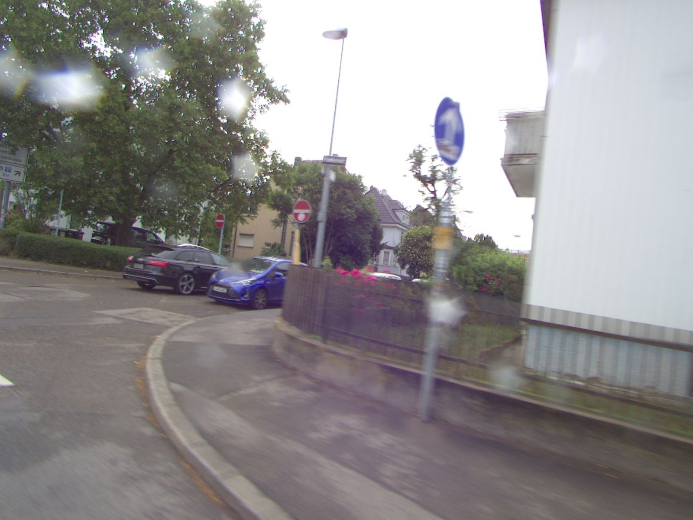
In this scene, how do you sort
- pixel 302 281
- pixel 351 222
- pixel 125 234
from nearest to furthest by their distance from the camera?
pixel 302 281
pixel 125 234
pixel 351 222

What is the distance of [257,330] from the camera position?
25.3ft

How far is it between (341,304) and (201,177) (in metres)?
18.0

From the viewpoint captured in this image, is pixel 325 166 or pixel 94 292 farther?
pixel 94 292

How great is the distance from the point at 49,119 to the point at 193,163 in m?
5.38

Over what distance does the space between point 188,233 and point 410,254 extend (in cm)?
2821

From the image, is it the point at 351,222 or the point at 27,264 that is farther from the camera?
the point at 351,222

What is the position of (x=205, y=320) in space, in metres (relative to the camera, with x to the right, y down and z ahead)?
(-3.10, 1.29, 9.55)

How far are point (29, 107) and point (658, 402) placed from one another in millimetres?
21447

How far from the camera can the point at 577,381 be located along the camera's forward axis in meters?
6.50

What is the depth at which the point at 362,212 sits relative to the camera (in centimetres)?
3066

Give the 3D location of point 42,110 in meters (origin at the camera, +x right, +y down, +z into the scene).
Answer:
(-11.69, -5.51, 17.23)

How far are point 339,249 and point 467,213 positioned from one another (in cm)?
2195

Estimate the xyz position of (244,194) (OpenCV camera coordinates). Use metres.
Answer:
(-5.60, -3.45, 23.87)

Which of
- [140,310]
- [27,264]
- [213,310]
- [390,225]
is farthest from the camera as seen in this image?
[390,225]

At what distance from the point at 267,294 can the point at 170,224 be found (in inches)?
426

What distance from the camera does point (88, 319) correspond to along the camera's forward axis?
7.94 m

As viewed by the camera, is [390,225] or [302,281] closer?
[302,281]

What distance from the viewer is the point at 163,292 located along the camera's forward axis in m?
14.0

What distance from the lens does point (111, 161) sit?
18126 mm

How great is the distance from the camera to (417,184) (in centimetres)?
1294

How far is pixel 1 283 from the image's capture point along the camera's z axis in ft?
37.5

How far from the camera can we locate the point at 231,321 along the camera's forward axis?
861 cm
